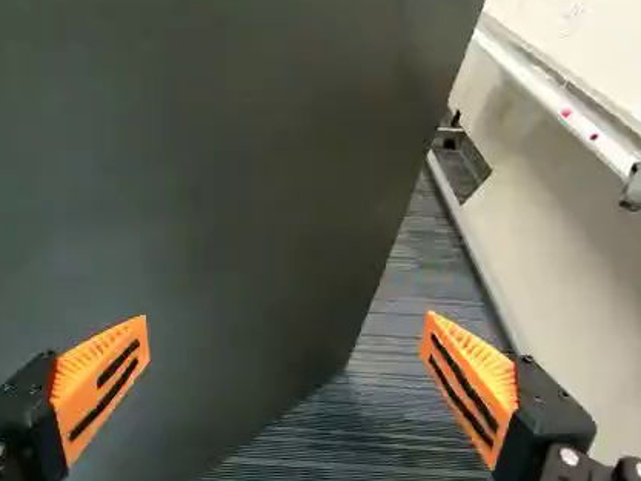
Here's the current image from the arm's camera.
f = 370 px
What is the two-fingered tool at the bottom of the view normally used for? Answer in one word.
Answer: Grasping
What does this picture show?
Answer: Two orange gripper fingers are open in front of a large dark grey panel, with a dark streaked floor and a pale wall to the right.
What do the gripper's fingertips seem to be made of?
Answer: They seem to be made of plastic.
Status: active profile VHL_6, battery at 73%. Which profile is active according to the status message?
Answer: The active profile is VHL_6.
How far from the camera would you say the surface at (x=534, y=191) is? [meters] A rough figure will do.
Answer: 1.32
